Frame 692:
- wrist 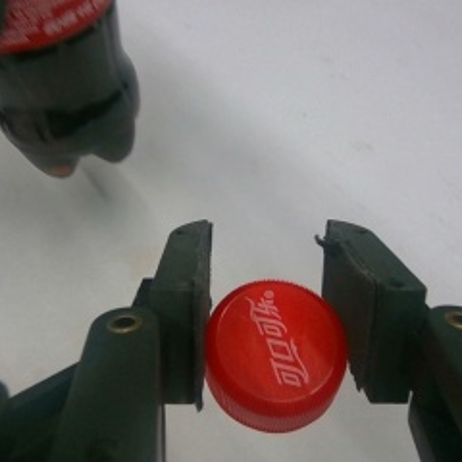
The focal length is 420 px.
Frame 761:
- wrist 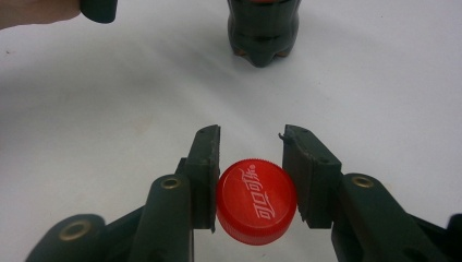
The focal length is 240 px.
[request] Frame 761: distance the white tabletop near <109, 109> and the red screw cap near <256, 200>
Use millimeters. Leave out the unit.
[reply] 186
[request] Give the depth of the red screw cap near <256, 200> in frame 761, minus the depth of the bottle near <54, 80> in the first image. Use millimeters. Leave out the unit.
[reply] -67
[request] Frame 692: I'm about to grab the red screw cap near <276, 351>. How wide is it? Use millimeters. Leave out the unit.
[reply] 23
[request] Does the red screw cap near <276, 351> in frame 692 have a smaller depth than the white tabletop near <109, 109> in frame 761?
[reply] yes
